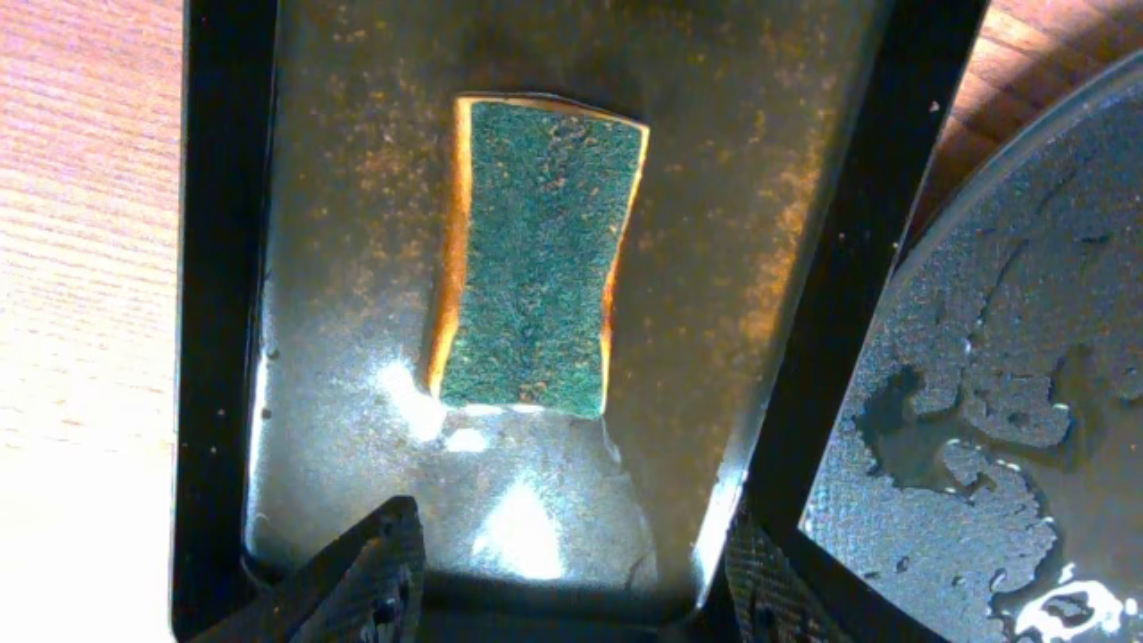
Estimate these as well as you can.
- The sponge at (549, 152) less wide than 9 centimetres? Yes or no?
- Yes.
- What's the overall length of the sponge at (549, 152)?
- 8.7 centimetres.
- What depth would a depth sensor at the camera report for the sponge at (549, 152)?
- 15.4 centimetres.
